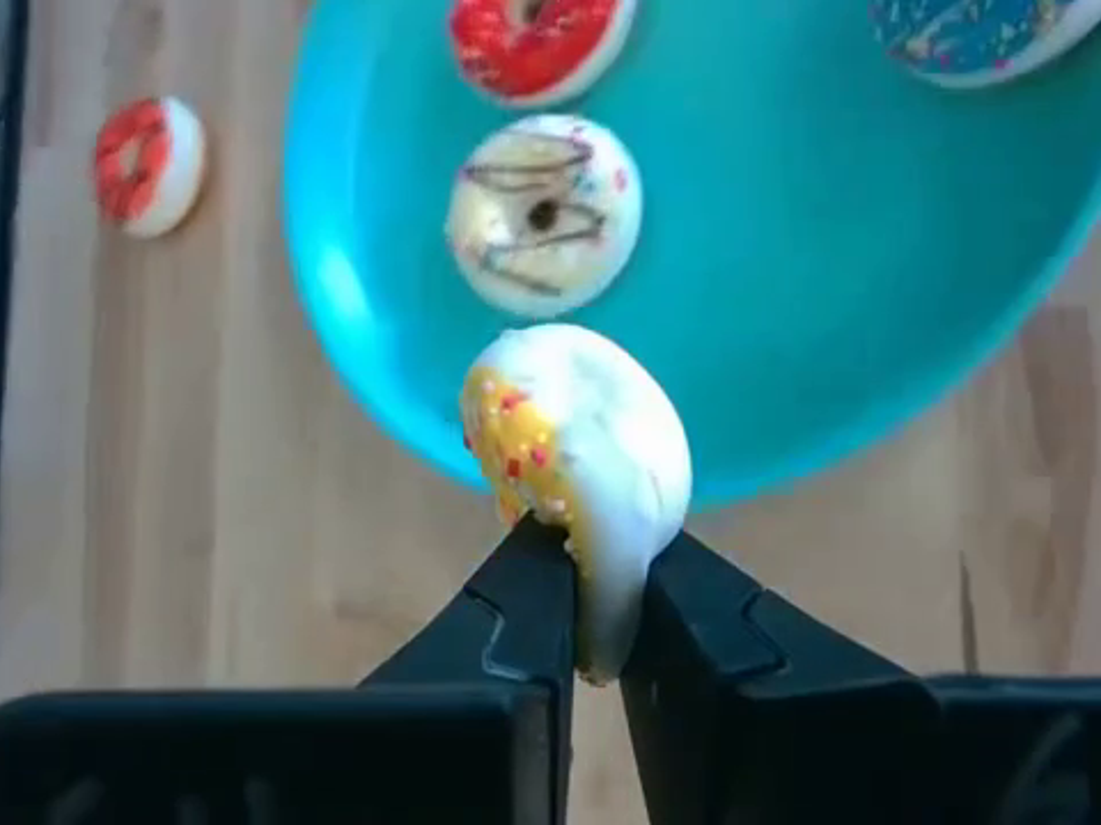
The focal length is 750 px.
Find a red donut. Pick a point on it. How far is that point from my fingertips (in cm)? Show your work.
Where the fingertips would meet: pixel (603, 540), depth ≈ 10.9 cm
Red donut: pixel (540, 46), depth ≈ 18.1 cm
Ahead = object depth - fingertip depth = 18.1 - 10.9 = 7.2 cm
Right of the fingertips ≈ -0.8 cm
Down from the fingertips ≈ -10.8 cm
Total distance = √(ahead² + right² + down²) = √(7.2² + (-0.8)² + (-10.8)²) = 13.0 cm
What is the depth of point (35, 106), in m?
0.329
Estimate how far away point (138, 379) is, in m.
0.277
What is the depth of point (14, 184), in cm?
33.1
